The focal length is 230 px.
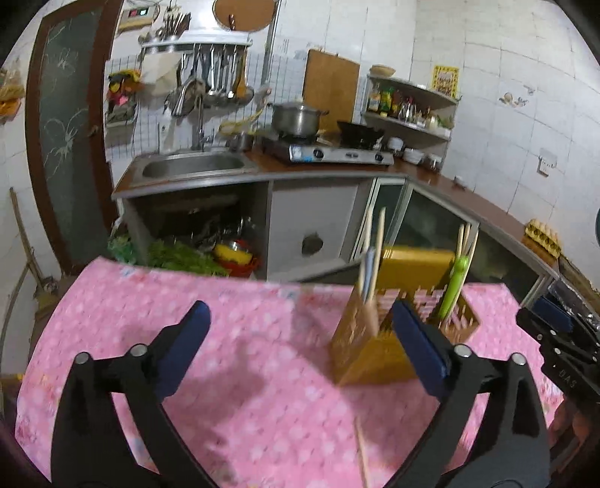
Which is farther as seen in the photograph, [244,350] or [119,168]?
[119,168]

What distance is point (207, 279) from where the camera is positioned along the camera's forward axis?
1.262ft

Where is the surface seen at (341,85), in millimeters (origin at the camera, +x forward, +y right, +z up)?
(1335, 290, 1063)

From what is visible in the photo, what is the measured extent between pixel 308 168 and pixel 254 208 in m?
0.32

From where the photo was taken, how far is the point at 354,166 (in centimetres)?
113.7

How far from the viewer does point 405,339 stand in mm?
89

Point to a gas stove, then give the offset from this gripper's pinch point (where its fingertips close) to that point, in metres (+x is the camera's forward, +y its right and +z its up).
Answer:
[330, 152], offset (0.905, 0.145, 0.444)

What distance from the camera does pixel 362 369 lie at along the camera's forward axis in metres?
0.22

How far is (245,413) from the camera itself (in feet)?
0.67

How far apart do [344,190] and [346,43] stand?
1.12 m

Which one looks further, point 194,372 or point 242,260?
point 242,260

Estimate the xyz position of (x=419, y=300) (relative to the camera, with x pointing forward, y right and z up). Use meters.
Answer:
(0.267, 0.156, -0.080)

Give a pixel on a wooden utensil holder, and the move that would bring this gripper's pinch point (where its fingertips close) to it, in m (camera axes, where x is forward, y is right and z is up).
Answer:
(379,338), offset (0.052, 0.070, -0.052)

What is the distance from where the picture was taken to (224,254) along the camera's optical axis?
1.05 m

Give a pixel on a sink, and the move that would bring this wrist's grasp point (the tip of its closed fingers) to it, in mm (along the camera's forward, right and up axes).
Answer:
(193,167), offset (755, -454, 342)

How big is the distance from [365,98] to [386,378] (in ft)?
5.96

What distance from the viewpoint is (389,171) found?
3.978 feet

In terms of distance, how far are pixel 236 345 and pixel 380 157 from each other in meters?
1.23

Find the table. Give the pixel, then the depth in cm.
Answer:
(113, 300), 28.6 cm

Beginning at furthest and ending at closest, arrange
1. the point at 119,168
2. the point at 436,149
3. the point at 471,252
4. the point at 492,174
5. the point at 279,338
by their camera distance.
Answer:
the point at 436,149 → the point at 492,174 → the point at 119,168 → the point at 279,338 → the point at 471,252

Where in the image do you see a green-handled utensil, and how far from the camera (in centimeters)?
(456, 285), 23.5 centimeters

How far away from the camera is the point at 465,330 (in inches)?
7.59
